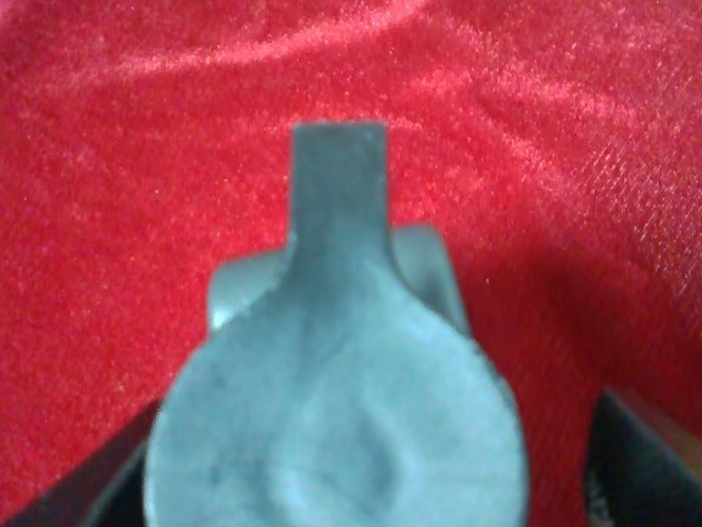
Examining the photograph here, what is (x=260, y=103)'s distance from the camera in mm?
223

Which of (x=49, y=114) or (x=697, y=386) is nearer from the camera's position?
(x=697, y=386)

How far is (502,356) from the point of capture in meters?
0.199

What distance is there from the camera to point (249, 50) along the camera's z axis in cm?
22.8

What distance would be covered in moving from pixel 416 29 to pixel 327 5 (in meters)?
0.029

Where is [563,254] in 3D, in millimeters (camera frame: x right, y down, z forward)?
(58, -3, 204)

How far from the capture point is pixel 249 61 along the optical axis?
0.743 feet

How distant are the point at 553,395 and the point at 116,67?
0.529 ft

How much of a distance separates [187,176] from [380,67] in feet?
0.217

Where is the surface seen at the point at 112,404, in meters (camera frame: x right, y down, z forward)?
(-0.065, 0.039, 0.206)

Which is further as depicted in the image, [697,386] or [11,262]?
[11,262]

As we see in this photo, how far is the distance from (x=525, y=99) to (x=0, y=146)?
158mm

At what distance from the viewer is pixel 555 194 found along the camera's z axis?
208 millimetres

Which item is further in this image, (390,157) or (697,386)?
(390,157)

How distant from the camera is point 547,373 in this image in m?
0.197

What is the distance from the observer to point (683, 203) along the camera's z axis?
0.204 meters

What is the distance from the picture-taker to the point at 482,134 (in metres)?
0.214

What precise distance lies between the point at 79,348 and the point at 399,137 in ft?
0.356

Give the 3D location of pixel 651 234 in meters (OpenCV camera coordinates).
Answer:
(0.082, -0.008, 0.203)

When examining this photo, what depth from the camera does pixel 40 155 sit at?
0.225m
